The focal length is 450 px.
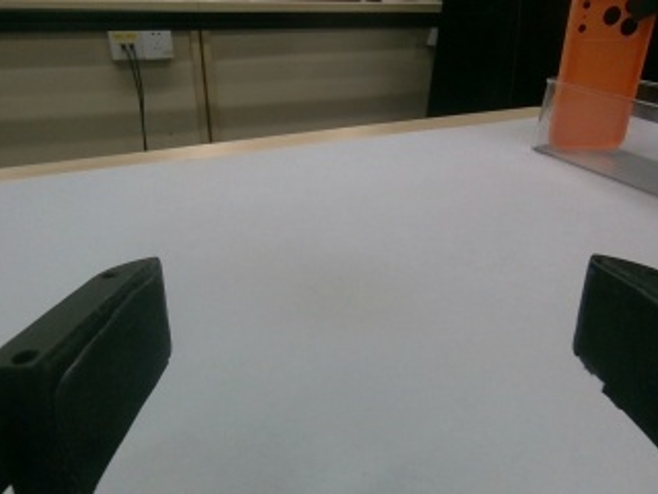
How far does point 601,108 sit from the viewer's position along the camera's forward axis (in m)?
0.408

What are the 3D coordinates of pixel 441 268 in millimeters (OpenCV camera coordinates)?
(70, 14, 281)

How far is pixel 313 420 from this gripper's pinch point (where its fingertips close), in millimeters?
96

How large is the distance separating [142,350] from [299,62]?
1637 mm

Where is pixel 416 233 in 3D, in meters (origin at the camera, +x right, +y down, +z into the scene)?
(0.062, -0.010, 0.317)

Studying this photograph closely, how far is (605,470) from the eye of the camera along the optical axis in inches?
6.64

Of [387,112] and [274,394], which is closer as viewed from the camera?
[274,394]

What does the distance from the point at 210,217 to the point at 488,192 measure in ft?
0.764

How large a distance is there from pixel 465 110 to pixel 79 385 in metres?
1.651

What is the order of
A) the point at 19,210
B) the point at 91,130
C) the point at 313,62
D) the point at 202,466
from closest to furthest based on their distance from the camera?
1. the point at 202,466
2. the point at 19,210
3. the point at 91,130
4. the point at 313,62

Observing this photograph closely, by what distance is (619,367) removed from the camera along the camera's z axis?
81 mm

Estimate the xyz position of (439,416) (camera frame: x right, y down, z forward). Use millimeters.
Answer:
(46, 71, 187)

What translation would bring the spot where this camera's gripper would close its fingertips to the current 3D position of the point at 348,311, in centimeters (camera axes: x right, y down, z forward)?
(0.1, 2.8, 12.9)

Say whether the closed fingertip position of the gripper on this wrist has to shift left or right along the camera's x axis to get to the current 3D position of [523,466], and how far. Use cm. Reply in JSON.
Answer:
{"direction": "right", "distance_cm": 6.5}

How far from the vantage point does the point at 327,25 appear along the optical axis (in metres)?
1.188

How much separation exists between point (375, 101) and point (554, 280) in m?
1.652

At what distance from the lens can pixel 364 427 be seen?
18.2cm

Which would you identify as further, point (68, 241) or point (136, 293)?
point (68, 241)

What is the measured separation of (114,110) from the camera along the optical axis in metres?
1.340

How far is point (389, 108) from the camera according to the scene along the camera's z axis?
1.859m

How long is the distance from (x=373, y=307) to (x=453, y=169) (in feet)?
0.751

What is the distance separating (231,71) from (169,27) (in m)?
0.480

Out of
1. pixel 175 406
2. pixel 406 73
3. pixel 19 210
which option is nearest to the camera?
pixel 175 406

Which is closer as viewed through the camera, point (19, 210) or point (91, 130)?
point (19, 210)

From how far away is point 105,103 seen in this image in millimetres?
1322

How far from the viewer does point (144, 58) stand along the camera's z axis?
1.305 metres

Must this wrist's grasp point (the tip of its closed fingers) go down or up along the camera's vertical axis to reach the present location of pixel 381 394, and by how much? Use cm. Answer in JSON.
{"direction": "down", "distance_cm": 5.7}
